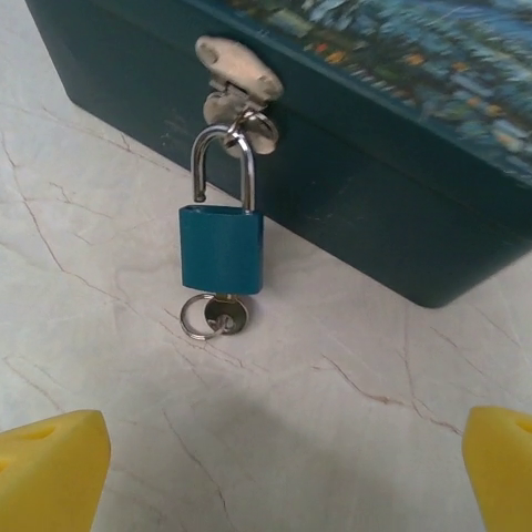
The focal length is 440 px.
**Fingertips to the tin at (372, 188): how far (cm)?**
6.4 cm

